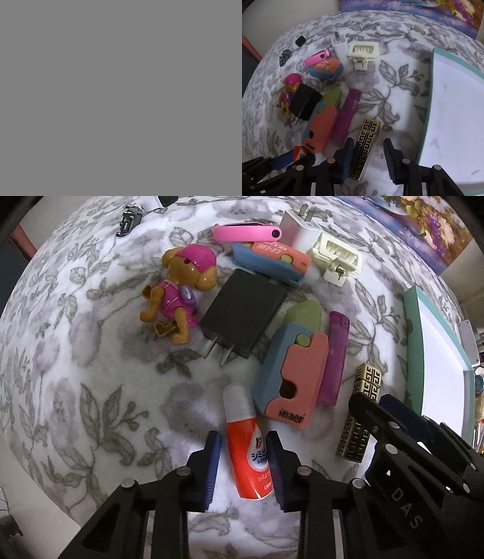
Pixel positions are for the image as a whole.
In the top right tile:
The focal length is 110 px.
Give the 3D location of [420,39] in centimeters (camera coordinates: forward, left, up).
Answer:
(20.0, -13.4, 14.6)

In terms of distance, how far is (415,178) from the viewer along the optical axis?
0.049 meters

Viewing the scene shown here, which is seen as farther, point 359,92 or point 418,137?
point 359,92

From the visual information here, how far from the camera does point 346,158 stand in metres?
0.080

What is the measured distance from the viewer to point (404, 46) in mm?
193

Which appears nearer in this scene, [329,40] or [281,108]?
[281,108]

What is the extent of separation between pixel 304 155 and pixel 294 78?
135 mm

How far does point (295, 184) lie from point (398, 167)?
0.076 meters

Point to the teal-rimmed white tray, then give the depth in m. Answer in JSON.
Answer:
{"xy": [431, 87], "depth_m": 0.121}

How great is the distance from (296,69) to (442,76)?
317mm

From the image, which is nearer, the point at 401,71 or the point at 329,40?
the point at 401,71

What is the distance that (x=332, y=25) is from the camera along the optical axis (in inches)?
11.68

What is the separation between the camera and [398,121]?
0.134 meters

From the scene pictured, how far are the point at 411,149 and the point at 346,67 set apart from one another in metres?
0.172

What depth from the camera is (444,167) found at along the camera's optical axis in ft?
0.296

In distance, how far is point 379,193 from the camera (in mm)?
96

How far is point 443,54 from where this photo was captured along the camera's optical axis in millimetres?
143

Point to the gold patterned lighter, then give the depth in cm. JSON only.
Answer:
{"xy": [364, 150], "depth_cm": 11.3}

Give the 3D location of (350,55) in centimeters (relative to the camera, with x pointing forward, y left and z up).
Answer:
(17.2, 2.1, 7.3)
